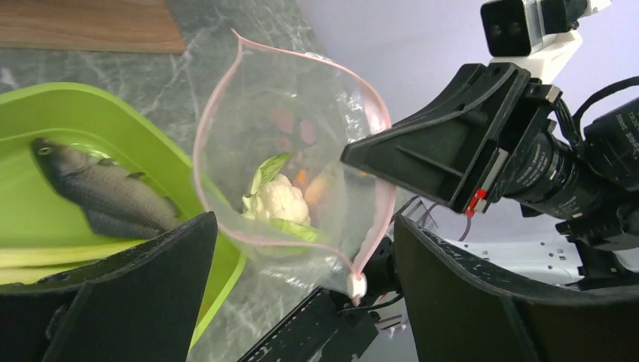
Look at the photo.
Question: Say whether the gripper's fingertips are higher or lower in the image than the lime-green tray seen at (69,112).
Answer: lower

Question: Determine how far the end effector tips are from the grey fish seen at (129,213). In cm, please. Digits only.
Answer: 28.4

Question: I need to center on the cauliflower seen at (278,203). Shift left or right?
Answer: left

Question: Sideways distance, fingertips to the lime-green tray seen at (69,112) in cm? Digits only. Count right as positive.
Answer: -26.2

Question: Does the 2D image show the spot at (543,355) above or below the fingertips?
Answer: below

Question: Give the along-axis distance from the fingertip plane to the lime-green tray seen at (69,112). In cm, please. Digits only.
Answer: 19.2

